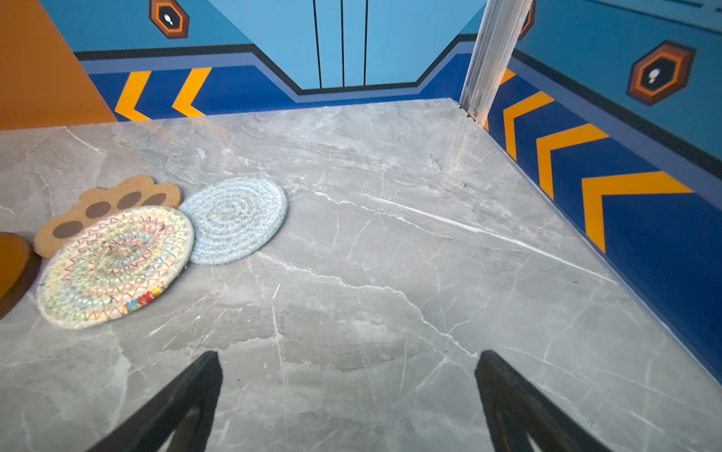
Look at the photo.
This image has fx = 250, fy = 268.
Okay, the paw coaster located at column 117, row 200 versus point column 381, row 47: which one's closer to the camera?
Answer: The paw coaster located at column 117, row 200
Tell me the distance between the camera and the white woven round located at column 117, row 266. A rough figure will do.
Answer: 20 cm
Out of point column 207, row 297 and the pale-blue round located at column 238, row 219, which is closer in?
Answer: Point column 207, row 297
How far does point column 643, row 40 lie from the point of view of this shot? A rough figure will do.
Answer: 23 cm
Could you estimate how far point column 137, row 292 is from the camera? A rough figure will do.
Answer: 19 cm
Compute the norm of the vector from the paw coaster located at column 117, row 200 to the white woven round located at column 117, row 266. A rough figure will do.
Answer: 10 cm
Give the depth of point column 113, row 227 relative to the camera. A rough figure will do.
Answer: 23 cm
